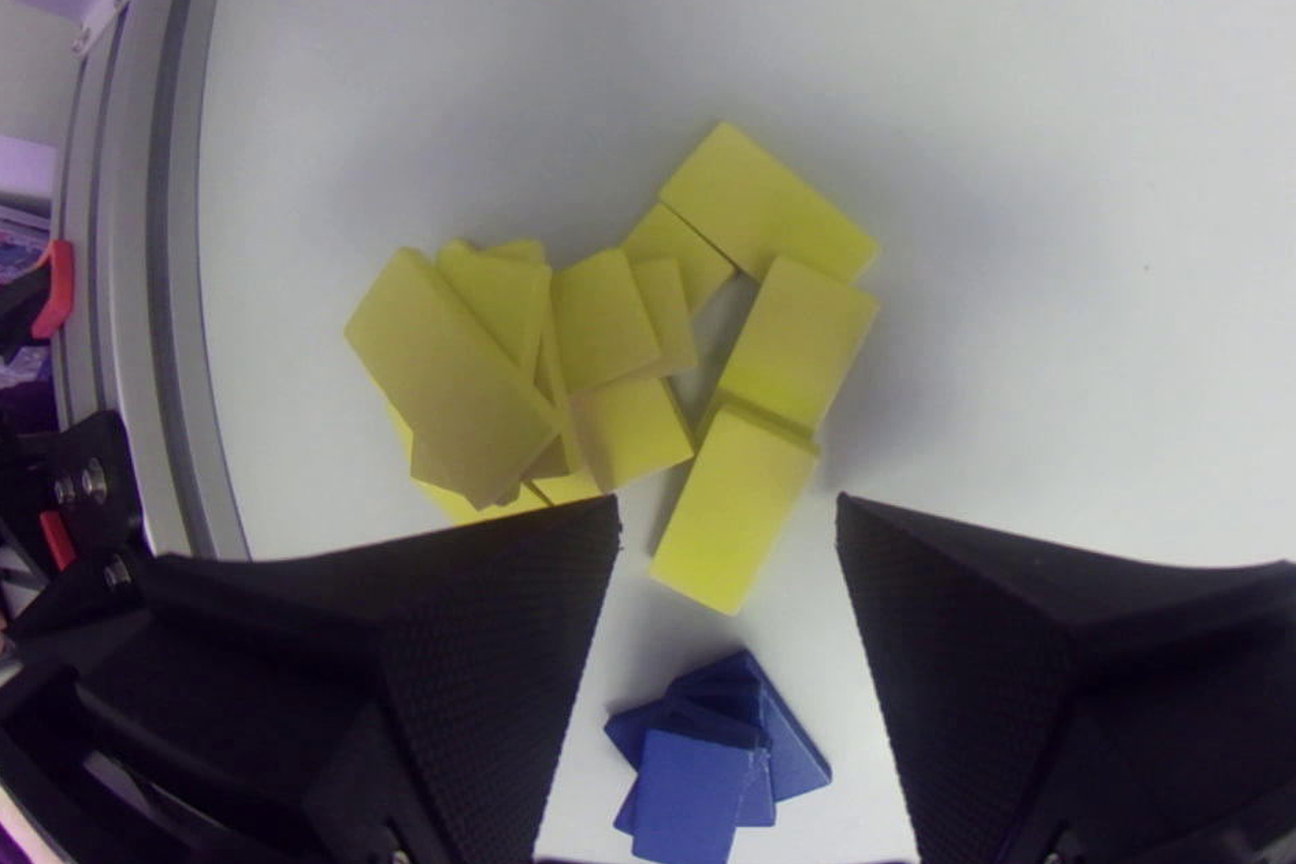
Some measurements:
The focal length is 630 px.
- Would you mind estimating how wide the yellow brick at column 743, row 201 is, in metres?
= 0.021
